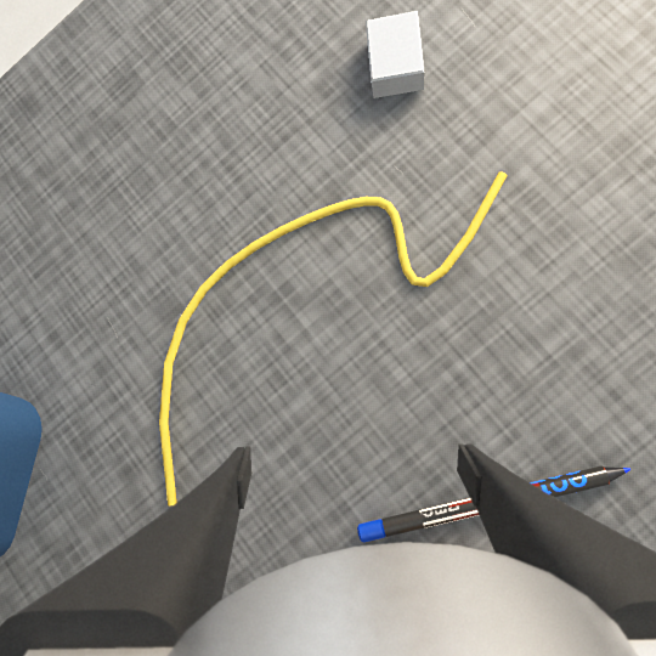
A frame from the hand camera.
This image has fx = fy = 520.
Is the block at column 395, row 55 less than 10 centimeters out from the lens?
(A) Yes (B) No
=> (B) No
The surface at column 338, row 527 — depth?
(A) 13 centimeters (B) 25 centimeters (C) 6 centimeters
=> (B) 25 centimeters
Guess how far the pen at column 467, row 509 is from the lens.
(A) 24 centimeters (B) 11 centimeters
=> (A) 24 centimeters
is the surface at column 413, row 226 further away than 10 centimeters from cam
(A) Yes (B) No
=> (A) Yes
Depth reading at the surface at column 49, row 299?
(A) 16 centimeters (B) 29 centimeters
=> (B) 29 centimeters
